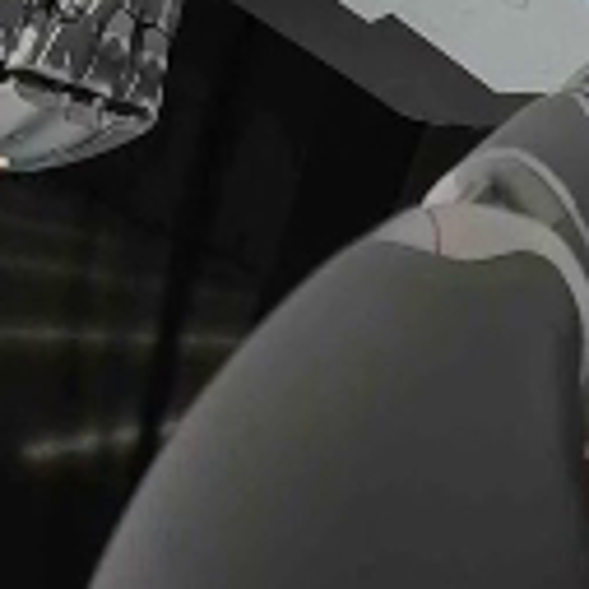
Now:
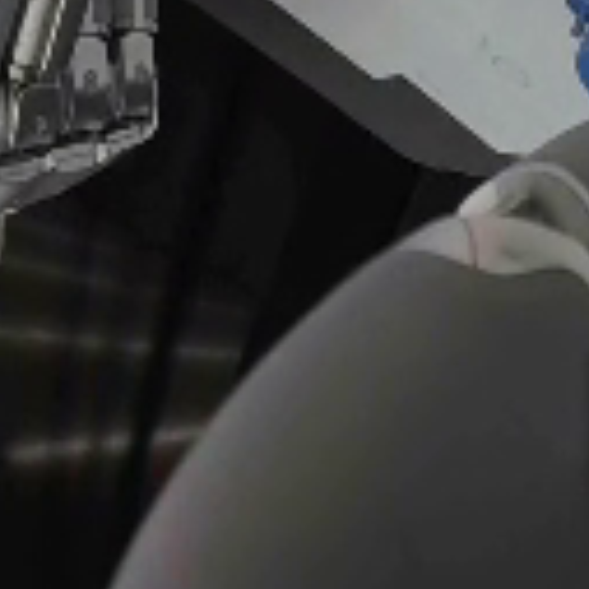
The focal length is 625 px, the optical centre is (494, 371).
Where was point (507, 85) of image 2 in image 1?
[503, 9]
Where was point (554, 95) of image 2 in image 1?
[552, 11]
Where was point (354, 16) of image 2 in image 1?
out of view
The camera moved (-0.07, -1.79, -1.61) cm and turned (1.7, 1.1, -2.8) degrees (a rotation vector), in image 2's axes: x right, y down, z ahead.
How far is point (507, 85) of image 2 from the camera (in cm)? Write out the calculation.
Same point in image 1: (503, 9)
Lens distortion: too large to triangulate
Depth: about 33.7 cm
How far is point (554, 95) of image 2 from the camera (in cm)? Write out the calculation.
Same point in image 1: (552, 11)
Lens distortion: too large to triangulate
Depth: about 31.7 cm
